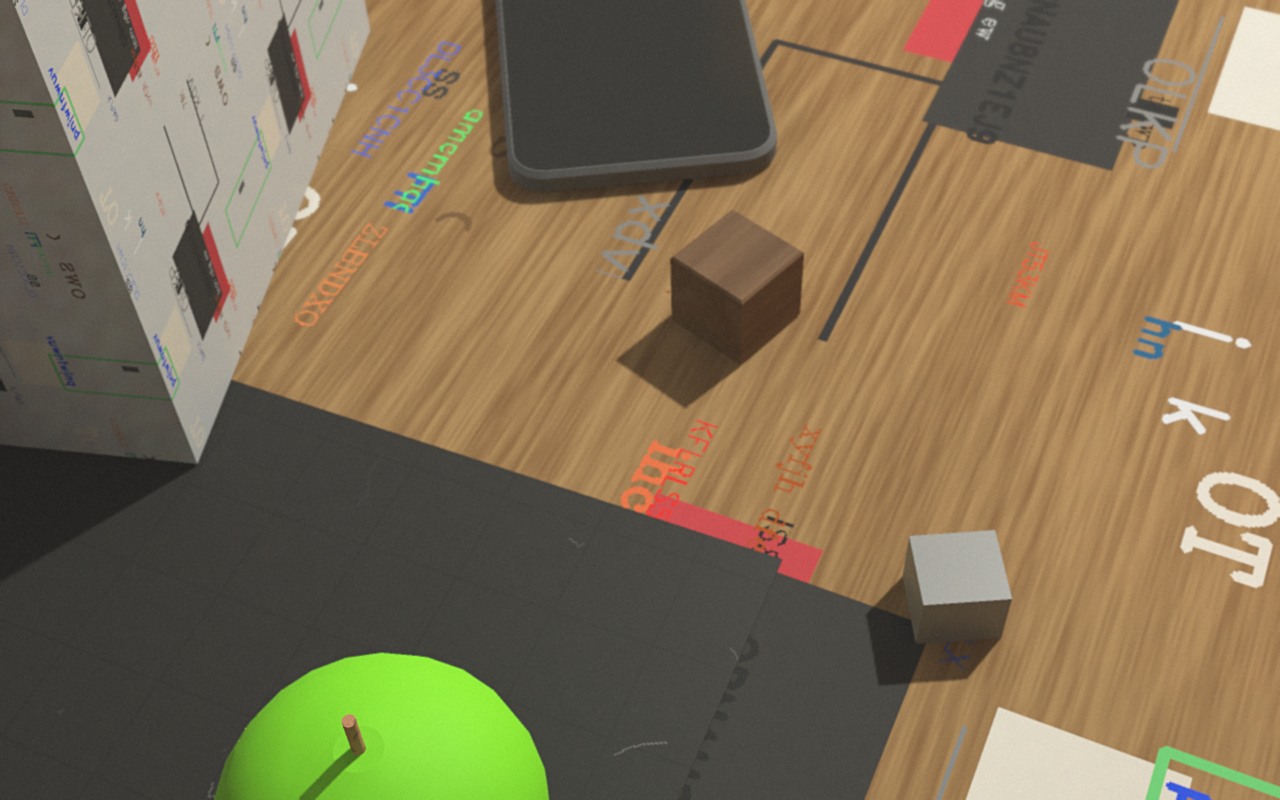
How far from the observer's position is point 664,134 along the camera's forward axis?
45.6 cm

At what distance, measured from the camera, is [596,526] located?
0.379 m

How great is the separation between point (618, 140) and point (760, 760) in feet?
0.627

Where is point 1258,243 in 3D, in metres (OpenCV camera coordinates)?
(0.166, -0.042, 0.433)

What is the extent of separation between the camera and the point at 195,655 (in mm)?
360

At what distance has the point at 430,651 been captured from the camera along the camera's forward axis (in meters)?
0.359

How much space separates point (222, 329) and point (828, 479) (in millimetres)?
155

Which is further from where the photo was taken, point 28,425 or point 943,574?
point 28,425

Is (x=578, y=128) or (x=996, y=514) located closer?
(x=996, y=514)

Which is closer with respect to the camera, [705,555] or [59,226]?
[59,226]

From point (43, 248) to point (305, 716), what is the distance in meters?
0.123

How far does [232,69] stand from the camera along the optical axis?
1.291 feet

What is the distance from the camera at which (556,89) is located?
0.470 metres

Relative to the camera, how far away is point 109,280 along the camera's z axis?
34.5 cm

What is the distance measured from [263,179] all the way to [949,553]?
0.202 m

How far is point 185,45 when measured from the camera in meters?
0.365

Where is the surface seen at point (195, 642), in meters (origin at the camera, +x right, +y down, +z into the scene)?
(-0.100, 0.055, 0.362)
